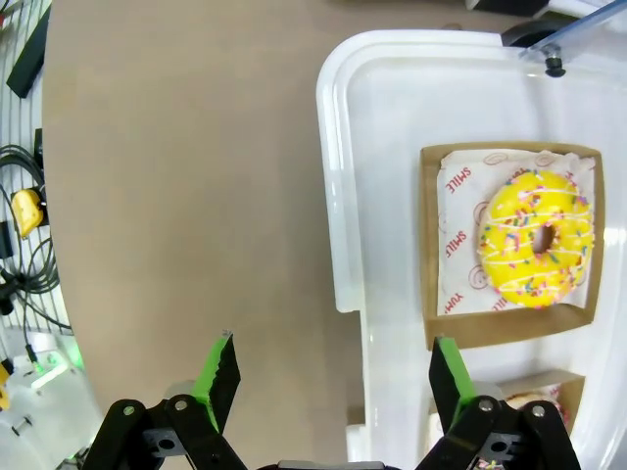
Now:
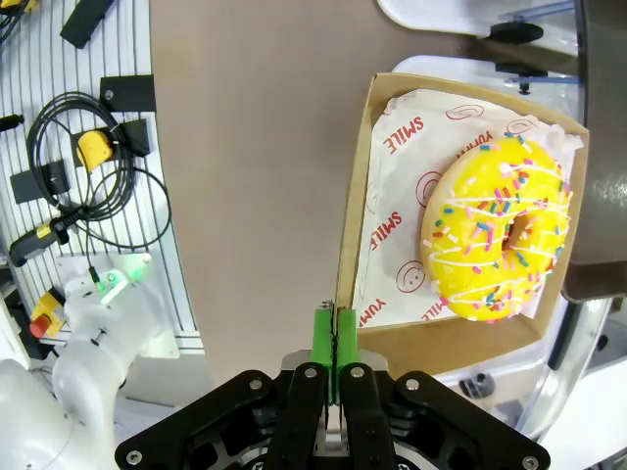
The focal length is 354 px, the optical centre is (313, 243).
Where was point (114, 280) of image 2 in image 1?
[54, 362]
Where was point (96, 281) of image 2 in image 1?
[33, 361]
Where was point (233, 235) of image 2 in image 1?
[131, 330]
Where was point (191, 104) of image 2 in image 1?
[74, 148]
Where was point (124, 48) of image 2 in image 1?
hidden
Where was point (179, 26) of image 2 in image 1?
[68, 52]
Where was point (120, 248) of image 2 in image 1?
[60, 327]
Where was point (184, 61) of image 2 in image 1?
[69, 93]
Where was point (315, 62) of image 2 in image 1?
[220, 69]
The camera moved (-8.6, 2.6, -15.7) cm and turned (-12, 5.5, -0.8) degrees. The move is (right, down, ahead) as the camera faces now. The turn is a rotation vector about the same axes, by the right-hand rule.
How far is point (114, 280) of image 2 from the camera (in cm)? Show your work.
Match in image 1: (54, 362)
Lens distortion: too large to triangulate
Estimated depth ~ 56.9 cm
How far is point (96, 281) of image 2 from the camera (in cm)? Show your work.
Match in image 1: (33, 361)
Lens distortion: too large to triangulate
Estimated depth ~ 54.0 cm
